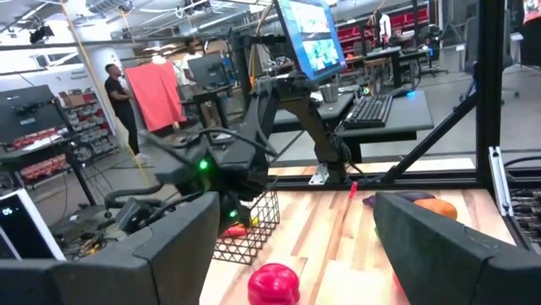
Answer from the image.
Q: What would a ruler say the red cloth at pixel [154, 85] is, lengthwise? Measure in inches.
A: 53.1 in
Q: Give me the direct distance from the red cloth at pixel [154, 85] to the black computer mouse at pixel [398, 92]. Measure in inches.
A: 217.6 in
